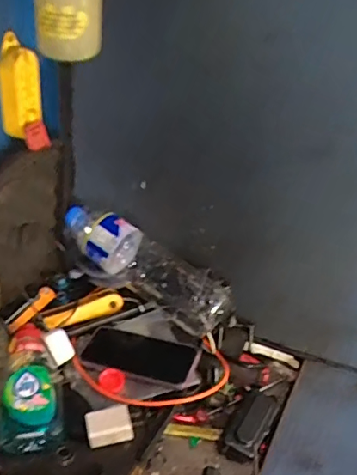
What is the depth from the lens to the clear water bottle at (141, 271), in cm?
76.5
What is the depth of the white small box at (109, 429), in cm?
60.0
